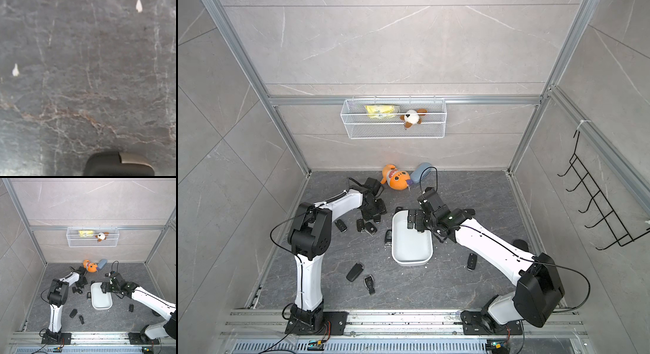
Tell me the distance between the camera and pixel column 146, row 8. Use m.
=> 0.079 metres
Let me know the depth of pixel column 70, row 101. Use m.
=> 0.085 metres
What distance separates pixel column 137, row 65 from the camera, in m?
=> 0.082 metres
What's the distance to pixel column 165, row 66 from the camera position, in m?
=> 0.082 metres
Pixel column 155, row 31 from pixel column 146, row 8, distance, in m?
=> 0.010 metres
Range to pixel column 6, row 41, in m?
=> 0.083 metres
How far does pixel column 155, row 31 lie from the point of view of this shot, in m?
=> 0.080 metres
